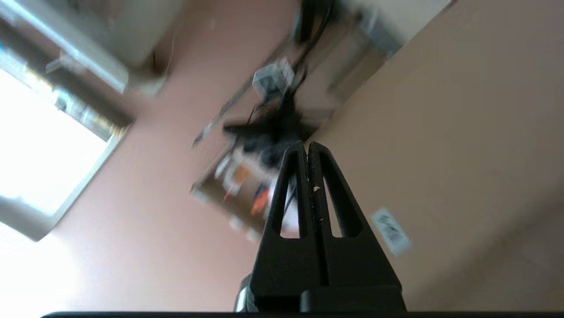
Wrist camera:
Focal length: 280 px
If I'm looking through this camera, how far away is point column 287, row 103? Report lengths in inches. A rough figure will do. Looks like 17 in.
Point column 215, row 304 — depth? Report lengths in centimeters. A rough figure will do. About 186 cm from the camera.
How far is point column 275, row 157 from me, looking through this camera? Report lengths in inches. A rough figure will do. Somewhere near 17 in.
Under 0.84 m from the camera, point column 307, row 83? Nope.
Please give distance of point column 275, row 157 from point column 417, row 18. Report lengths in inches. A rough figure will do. approx 26 in
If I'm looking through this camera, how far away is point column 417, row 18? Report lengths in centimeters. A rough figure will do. It's about 79 cm away.
